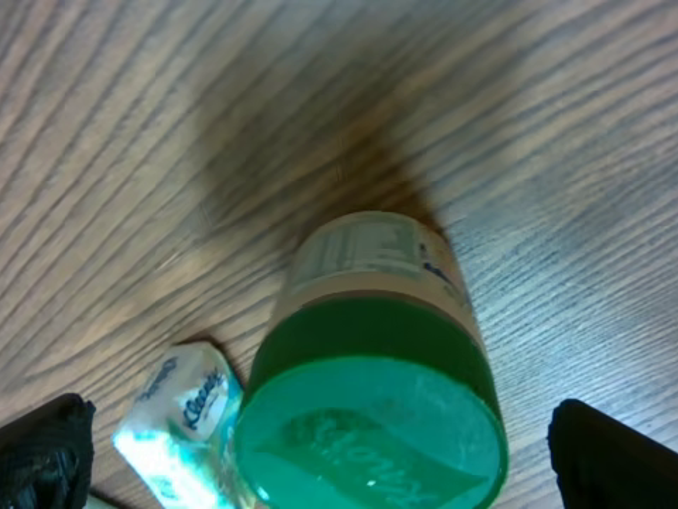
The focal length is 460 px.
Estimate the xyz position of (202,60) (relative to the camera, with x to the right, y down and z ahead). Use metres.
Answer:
(-0.046, -0.065, 0.151)

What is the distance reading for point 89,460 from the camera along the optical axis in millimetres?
94

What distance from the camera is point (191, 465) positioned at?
0.548 feet

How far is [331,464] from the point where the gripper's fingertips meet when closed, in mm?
25

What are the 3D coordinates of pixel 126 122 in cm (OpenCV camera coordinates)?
(-7.7, -4.8, 16.3)

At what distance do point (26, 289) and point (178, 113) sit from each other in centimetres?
11.3

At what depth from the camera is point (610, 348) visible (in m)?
0.187

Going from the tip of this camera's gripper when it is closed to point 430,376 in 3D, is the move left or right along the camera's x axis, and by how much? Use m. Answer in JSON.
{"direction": "right", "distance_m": 0.021}

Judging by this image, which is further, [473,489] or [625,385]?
[625,385]

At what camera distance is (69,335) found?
0.210 metres

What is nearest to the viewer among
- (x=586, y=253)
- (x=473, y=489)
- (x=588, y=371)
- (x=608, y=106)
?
(x=473, y=489)

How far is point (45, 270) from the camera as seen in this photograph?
19.5 cm

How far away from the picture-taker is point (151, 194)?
175 millimetres

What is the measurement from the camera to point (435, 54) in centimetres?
14.4

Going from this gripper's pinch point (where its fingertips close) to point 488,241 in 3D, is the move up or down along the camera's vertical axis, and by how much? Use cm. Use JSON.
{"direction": "up", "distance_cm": 3.9}

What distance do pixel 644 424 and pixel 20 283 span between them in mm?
283

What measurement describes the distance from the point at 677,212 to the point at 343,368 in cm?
13.9

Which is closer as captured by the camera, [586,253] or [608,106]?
[608,106]

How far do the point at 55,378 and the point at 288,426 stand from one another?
17.4 cm

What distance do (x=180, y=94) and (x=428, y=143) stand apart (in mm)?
88

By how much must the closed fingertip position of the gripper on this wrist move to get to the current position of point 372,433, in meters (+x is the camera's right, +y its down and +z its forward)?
(0.009, 0.007, 0.012)

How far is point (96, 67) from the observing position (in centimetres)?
15.5

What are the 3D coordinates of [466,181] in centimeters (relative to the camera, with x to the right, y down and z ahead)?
(4.5, -2.6, 16.2)

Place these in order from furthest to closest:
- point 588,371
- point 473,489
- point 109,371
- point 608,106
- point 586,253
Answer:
point 109,371 > point 588,371 > point 586,253 > point 608,106 > point 473,489

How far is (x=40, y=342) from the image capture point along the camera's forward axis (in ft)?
0.699

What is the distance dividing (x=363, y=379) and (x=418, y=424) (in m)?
0.018

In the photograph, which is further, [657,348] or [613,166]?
[657,348]
